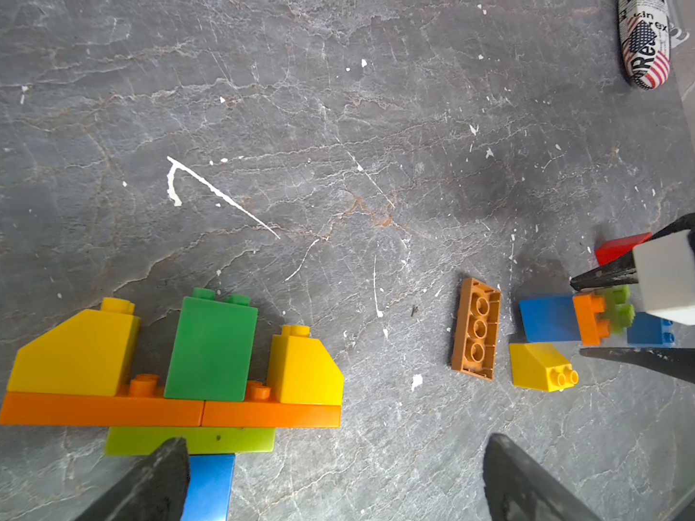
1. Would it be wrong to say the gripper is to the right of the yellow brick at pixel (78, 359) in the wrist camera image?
no
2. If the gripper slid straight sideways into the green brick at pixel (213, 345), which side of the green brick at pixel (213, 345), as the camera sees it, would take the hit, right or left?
right
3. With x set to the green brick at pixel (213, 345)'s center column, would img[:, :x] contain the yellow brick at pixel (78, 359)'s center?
yes
